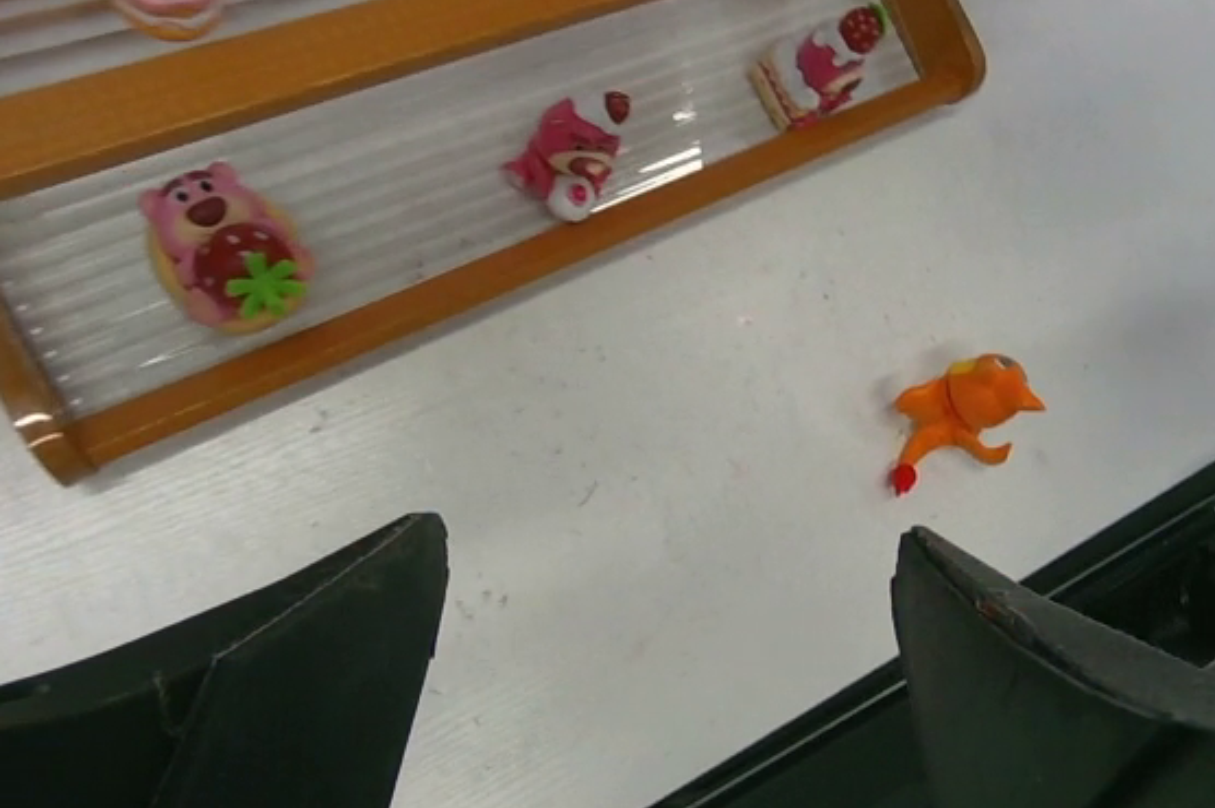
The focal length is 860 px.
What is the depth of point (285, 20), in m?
0.22
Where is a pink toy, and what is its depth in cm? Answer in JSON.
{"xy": [564, 164], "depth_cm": 37.0}
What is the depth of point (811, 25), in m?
0.48
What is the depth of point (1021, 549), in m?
0.50
